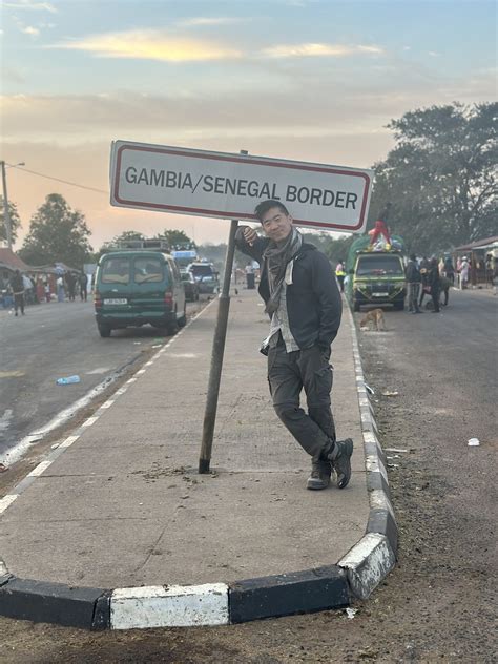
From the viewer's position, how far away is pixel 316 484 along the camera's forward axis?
592cm

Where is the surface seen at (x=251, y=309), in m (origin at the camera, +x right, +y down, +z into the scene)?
(0.09, -0.75, 29.33)

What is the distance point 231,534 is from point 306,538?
0.44 meters

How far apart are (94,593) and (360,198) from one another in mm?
3405

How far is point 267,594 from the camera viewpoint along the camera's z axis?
418cm

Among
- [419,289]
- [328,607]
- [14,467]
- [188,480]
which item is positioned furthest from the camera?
[419,289]

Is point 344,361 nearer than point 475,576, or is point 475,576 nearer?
point 475,576

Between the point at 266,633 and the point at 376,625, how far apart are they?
0.50m

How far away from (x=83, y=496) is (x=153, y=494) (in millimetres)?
482

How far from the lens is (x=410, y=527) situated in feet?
17.9

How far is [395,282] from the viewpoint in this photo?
28.1 metres

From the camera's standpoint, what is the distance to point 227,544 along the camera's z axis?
15.8 ft

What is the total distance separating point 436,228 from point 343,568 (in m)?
74.0

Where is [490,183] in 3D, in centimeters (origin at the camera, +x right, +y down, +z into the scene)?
(2082, -1284, 7600)

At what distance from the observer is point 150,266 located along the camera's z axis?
20625 mm

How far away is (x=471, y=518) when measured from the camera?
18.5ft

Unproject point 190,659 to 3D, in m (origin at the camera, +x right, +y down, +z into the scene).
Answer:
(-0.25, 1.38, 3.71)

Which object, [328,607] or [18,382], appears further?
[18,382]

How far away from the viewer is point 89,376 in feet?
46.7

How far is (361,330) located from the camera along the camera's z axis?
70.9ft

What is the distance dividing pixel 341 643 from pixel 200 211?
3481 mm

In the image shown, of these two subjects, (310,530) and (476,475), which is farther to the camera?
(476,475)

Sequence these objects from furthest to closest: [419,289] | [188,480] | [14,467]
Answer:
[419,289], [14,467], [188,480]
